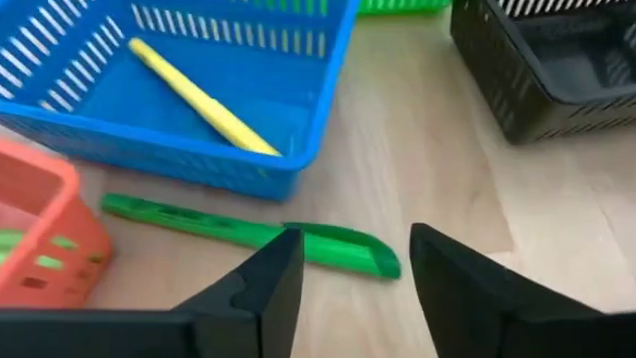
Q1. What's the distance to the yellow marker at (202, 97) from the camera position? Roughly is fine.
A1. 19 cm

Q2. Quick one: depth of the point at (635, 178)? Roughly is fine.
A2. 18 cm

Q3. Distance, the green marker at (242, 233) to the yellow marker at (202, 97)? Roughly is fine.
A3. 8 cm

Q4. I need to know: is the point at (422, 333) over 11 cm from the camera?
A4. yes

